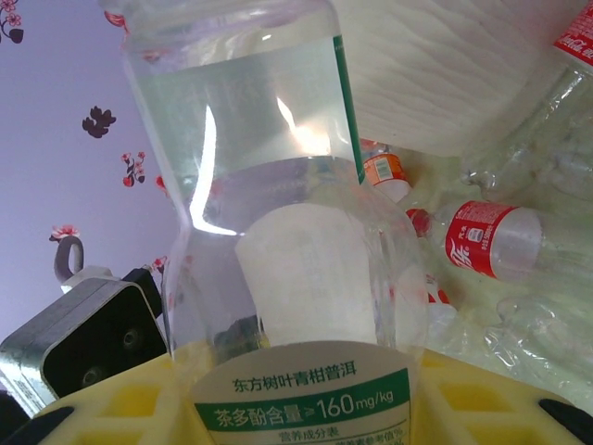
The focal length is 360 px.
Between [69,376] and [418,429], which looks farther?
[69,376]

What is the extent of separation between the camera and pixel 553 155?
0.926ft

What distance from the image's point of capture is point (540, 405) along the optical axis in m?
0.058

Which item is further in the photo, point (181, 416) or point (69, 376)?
point (69, 376)

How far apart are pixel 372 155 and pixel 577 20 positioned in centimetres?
25.3

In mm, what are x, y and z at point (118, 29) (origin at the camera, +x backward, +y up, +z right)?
(-641, 348, -325)

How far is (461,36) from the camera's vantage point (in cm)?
25.4

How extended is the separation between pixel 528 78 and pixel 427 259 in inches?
8.03

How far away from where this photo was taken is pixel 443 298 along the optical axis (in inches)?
15.02

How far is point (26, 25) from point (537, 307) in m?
0.810

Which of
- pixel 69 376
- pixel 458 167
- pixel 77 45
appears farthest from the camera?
pixel 77 45

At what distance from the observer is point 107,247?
660 mm

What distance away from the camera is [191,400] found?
0.207 ft

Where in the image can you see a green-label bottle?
[251, 139]

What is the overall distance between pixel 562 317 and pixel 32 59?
799 mm

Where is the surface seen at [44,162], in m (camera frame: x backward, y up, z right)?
(-0.611, 0.103, -0.435)

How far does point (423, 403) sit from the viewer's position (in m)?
0.065

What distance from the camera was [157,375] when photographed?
0.233ft
